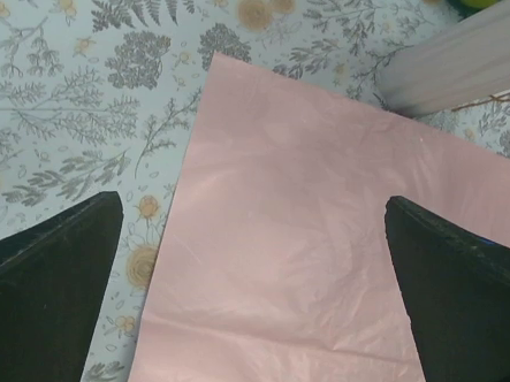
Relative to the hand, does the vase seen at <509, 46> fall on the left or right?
Right

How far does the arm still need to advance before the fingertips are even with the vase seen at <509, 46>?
About 23.4 centimeters

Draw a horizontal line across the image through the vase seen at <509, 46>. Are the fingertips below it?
Yes

